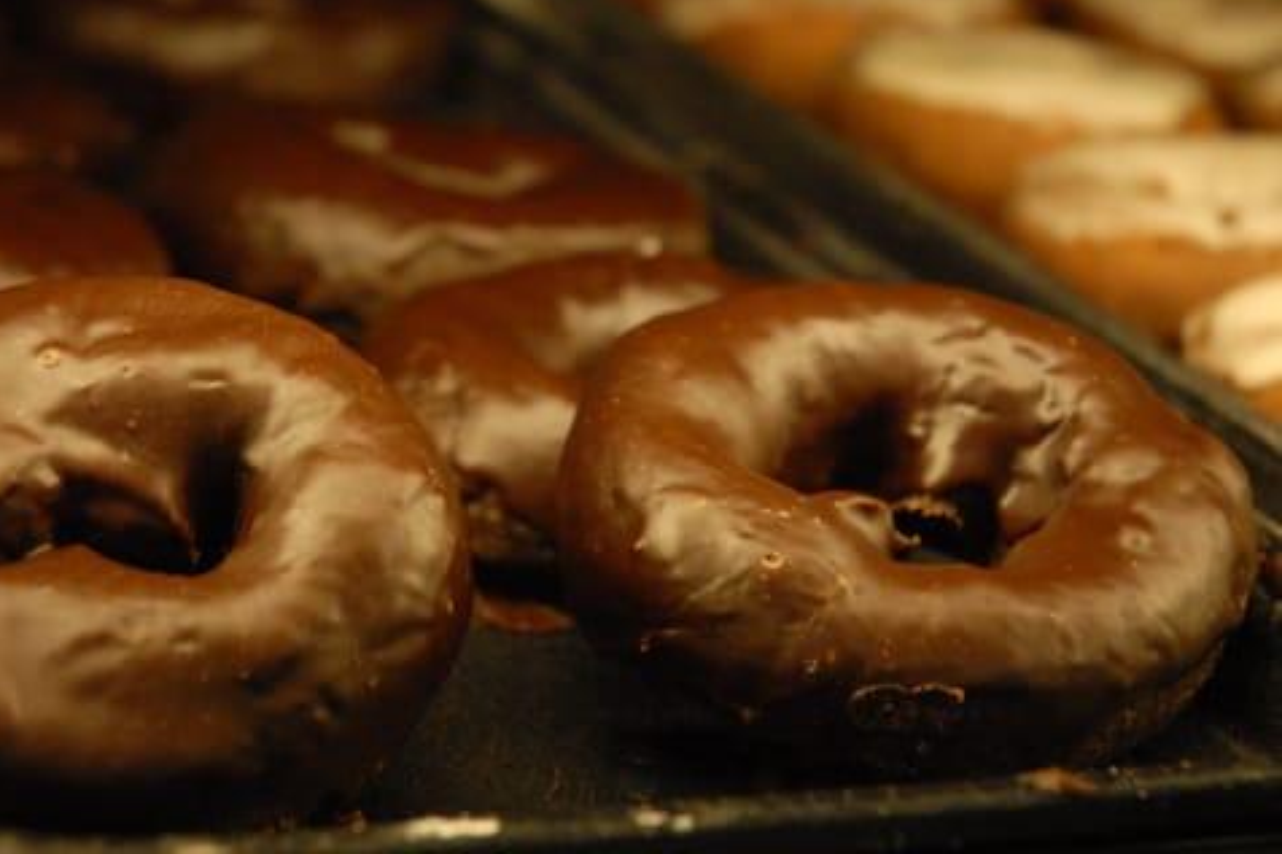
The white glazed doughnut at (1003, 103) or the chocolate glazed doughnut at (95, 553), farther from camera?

the white glazed doughnut

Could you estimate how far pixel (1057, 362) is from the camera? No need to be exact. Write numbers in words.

sixty centimetres

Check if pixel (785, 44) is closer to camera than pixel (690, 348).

nope

